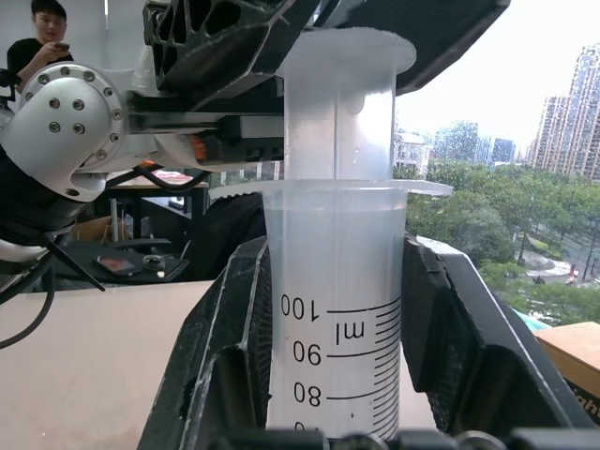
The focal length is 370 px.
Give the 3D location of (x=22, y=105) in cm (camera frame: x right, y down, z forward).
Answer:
(-13.9, -6.1, 18.7)

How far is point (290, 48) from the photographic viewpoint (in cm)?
8.0

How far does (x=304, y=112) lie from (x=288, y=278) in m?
0.038

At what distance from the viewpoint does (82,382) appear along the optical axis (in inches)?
13.49

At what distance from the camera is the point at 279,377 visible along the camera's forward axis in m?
0.089

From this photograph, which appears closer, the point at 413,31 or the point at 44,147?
the point at 413,31

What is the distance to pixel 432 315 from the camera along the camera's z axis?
0.070m

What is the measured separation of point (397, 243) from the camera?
86mm

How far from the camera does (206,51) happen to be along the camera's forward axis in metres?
0.077

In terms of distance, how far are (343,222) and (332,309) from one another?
0.020 metres

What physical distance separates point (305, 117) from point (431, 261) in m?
0.042

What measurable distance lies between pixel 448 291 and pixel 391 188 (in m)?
0.025

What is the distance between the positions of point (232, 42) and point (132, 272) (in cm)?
96.5

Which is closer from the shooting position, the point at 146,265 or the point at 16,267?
the point at 16,267

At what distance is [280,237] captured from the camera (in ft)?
0.283

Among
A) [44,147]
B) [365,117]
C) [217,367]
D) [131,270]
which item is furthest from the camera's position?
[131,270]

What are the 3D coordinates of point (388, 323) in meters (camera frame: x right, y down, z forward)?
(0.022, 0.023, 0.086)

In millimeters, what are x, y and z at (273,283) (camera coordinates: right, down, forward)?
(-5, 14, 89)

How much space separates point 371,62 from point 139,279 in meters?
0.949

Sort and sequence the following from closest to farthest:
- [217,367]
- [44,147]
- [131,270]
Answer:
[217,367] < [44,147] < [131,270]

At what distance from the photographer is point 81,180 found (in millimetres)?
206

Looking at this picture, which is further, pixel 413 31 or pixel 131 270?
pixel 131 270

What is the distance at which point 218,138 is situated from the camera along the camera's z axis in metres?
0.126
